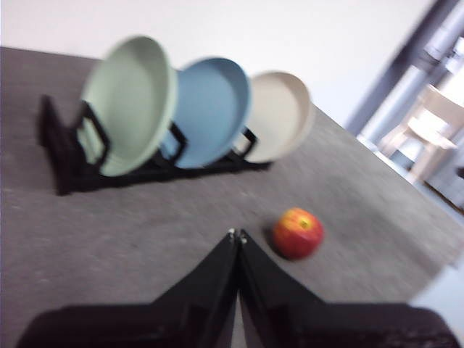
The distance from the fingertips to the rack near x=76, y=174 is 36.9 cm.
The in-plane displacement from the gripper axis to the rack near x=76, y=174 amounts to 21.1 cm left and 8.0 cm down.
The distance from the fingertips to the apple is 35.8 cm.
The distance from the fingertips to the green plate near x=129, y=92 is 41.8 cm.
